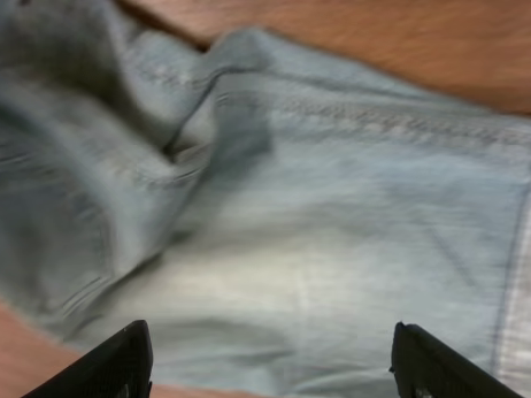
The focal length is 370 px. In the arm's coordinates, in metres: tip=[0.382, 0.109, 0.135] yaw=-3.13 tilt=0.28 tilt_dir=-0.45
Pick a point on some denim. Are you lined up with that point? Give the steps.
Denim: pixel (241, 193)
Where the gripper would land: (340, 192)
Gap right in the image ≈ -0.065 m
Gap up in the image ≈ -0.007 m
Image right, in the arm's axes = (cos(yaw), sin(yaw)) = (cos(-3.13), sin(-3.13)) = (-1.000, -0.012)
Image up, in the arm's axes = (-sin(yaw), cos(yaw)) = (0.012, -1.000)
Move = gap right × image right + gap up × image up = -0.065 × (-1.000, -0.012) + (-0.007) × (0.012, -1.000) = (0.065, 0.008) m
New position = tip + move = (0.382, 0.109) + (0.065, 0.008) = (0.447, 0.117) m
Distance to move = √(0.065² + 0.008²) = 0.065 m
Lined up (within 0.02 m)? 0.065 ≥ 0.02, so no
